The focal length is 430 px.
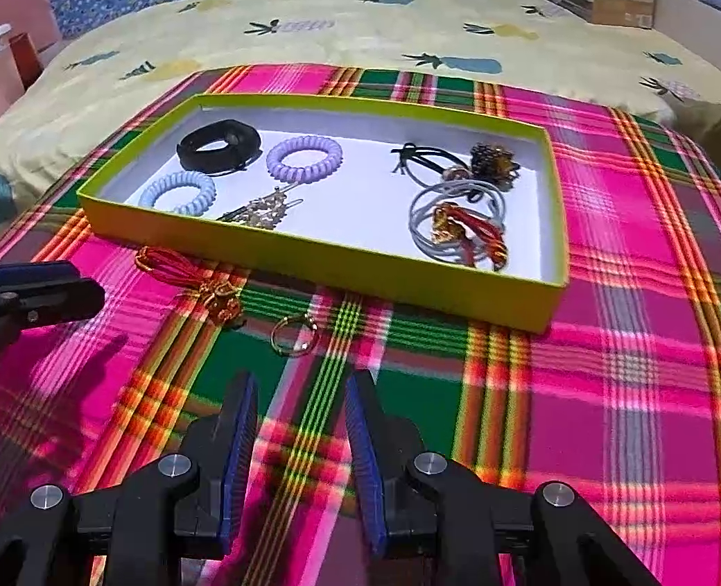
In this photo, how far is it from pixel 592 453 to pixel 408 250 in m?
0.138

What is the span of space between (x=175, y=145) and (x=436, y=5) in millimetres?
985

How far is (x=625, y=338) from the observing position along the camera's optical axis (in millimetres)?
186

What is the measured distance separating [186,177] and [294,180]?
0.077 meters

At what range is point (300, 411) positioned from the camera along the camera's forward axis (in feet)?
0.554

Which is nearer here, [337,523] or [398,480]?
[398,480]

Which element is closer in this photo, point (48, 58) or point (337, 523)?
point (337, 523)

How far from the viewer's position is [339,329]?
19.5cm

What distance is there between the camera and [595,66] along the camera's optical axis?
67.1cm

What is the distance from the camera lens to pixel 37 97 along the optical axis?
2.150 ft

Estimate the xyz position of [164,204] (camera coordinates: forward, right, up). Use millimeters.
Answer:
(258, -129, 59)

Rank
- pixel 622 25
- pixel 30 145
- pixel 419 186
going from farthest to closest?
1. pixel 622 25
2. pixel 30 145
3. pixel 419 186

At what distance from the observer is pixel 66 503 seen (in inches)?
2.27

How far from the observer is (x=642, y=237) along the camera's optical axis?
23.6 cm

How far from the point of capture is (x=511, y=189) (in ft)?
0.864

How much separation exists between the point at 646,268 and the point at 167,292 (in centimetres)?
27.8

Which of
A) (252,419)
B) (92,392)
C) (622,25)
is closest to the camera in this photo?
(252,419)

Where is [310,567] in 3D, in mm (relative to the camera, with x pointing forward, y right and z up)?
(127, -14, -97)

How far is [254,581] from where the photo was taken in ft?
0.402

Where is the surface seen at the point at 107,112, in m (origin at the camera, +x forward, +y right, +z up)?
(0.536, -0.385, 0.282)

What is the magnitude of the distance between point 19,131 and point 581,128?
0.830 metres

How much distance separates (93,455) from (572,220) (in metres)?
0.290

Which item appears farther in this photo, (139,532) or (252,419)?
(252,419)
